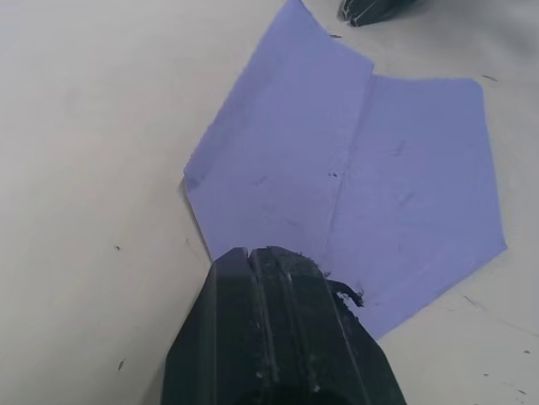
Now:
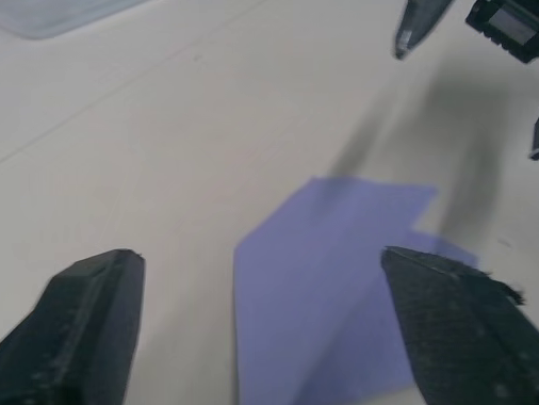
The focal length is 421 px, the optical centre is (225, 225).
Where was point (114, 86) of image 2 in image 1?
out of view
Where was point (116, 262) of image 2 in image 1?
on the gripper
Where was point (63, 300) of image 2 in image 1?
on the gripper
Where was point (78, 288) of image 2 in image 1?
on the gripper
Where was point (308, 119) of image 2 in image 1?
out of view
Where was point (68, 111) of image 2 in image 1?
out of view
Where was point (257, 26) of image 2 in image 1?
out of view
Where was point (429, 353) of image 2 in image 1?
on the gripper
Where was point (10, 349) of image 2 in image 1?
on the gripper
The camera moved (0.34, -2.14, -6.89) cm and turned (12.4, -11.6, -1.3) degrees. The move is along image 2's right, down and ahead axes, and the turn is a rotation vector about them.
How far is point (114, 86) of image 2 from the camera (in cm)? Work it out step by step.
Same point in image 1: out of view, so can't triangulate
Estimated depth ~ 32.8 cm
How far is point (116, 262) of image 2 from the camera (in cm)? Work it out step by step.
Same point in image 1: it moves with the camera, so can't triangulate
Estimated depth ~ 8.2 cm
